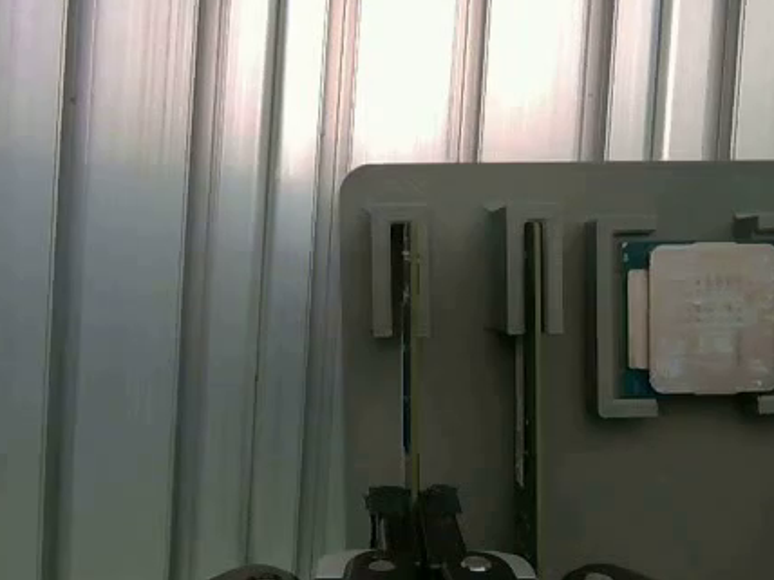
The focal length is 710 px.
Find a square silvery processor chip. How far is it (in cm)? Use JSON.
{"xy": [715, 293], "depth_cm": 20.1}
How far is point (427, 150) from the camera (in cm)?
22.1
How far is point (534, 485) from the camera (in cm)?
19.6
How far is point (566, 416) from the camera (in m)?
0.21
